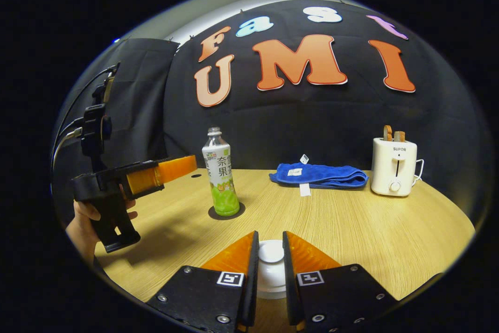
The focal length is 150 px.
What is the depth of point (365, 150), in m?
0.47
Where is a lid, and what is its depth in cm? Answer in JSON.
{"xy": [272, 270], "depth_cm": 9.2}
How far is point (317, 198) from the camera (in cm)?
37.0
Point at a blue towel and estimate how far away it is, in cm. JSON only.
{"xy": [324, 177], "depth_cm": 44.6}
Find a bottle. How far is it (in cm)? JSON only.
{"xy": [216, 149], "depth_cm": 27.6}
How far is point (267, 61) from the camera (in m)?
0.49
